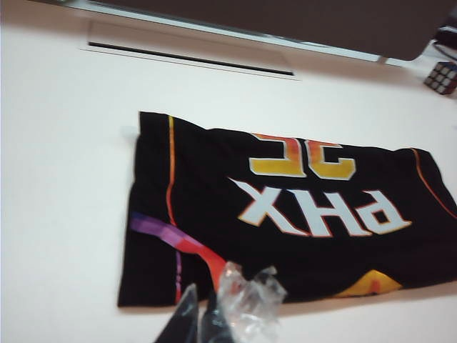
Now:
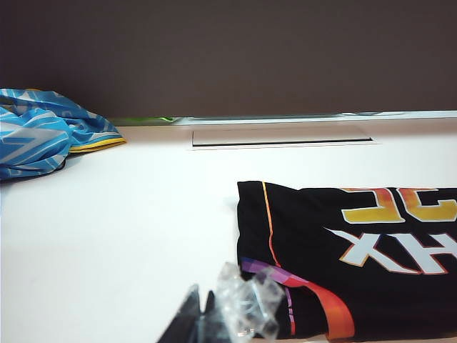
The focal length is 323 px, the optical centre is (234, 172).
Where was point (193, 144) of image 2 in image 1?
[89, 42]
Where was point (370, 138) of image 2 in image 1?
[291, 72]
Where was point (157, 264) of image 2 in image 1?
[22, 213]
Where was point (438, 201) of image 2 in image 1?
[339, 159]
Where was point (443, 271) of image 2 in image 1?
[329, 234]
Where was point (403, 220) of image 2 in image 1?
[304, 175]
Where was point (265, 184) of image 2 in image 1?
[172, 119]
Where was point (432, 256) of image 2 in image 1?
[322, 217]
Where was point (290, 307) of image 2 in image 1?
[178, 274]
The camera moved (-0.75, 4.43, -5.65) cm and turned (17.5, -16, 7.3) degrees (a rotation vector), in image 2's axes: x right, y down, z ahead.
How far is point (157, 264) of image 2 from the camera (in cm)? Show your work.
Match in image 1: (22, 213)
Lens distortion: small
Corrected for the turn = (22, 213) rotated by (-17.5, 16, -7.3) degrees = (133, 329)
Parallax in y = 329 − 264 = 65 px
Pixels from centre = 329 − 172 = 157 px
Depth = (focal length × move down − pixels from centre × move ahead) ÷ parallax = (323 × 4.43 − 157 × (-5.65)) ÷ 65 = (1430.89 − (-887.05)) ÷ 65 = 2317.94 ÷ 65 = 35.7 cm
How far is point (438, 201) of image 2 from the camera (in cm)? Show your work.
Match in image 1: (339, 159)
Lens distortion: small
Corrected for the turn = (339, 159) rotated by (-17.5, 16, -7.3) degrees = (462, 243)
Parallax in y = 243 − 201 = 42 px
Pixels from centre = 243 − 172 = 71 px
Depth = (focal length × move down − pixels from centre × move ahead) ÷ parallax = (323 × 4.43 − 71 × (-5.65)) ÷ 42 = (1430.89 − (-401.15)) ÷ 42 = 1832.04 ÷ 42 = 43.6 cm
